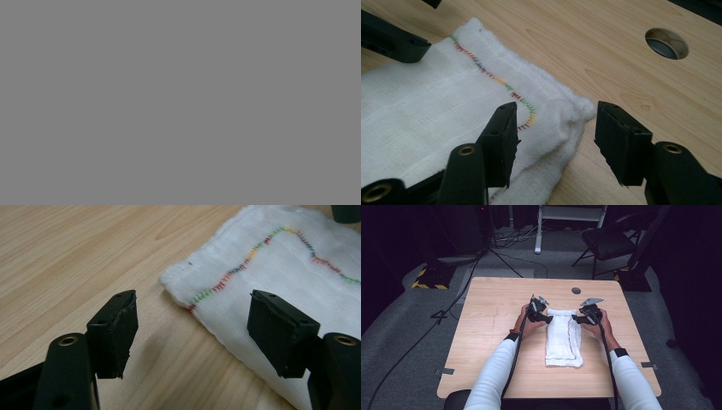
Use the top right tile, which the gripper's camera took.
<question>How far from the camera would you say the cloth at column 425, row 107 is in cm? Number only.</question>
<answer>13.8</answer>
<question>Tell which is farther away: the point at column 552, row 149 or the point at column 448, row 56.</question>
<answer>point at column 448, row 56</answer>
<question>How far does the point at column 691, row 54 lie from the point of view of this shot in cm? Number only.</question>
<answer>20.3</answer>
